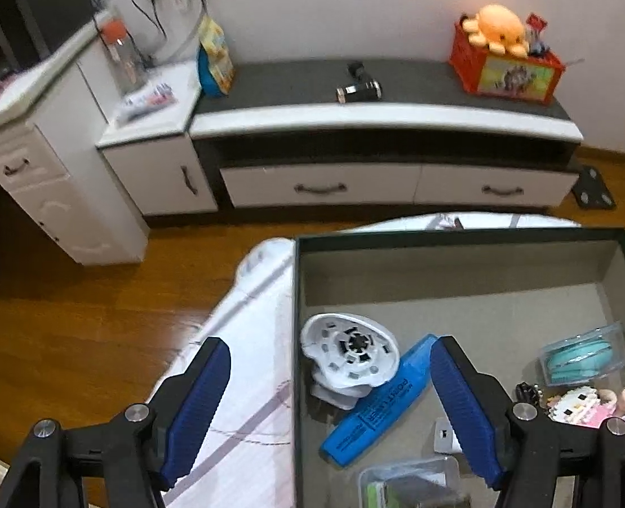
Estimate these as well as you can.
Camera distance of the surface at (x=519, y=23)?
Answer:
I'd say 679 mm.
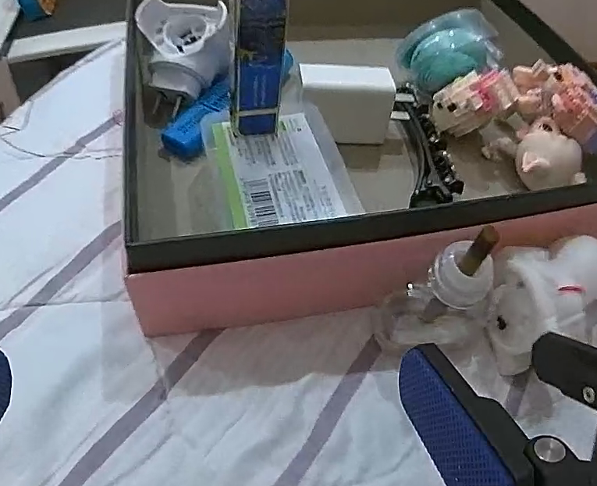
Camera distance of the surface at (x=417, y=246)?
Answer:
I'd say 174 mm.
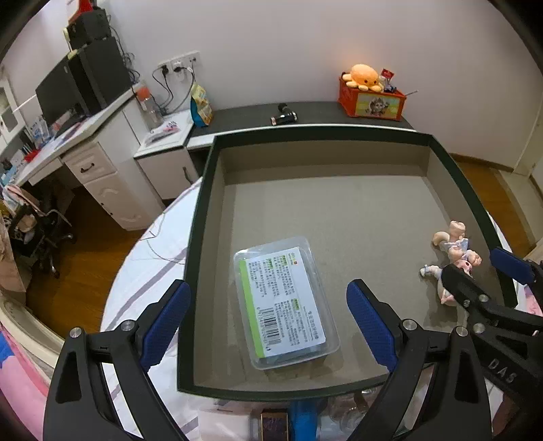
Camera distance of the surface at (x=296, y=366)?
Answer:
I'd say 128 mm.
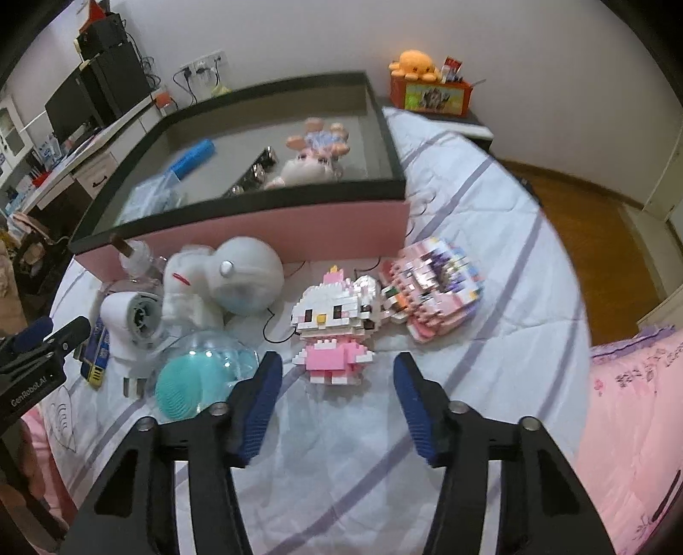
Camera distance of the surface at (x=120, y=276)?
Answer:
I'd say 176 mm.
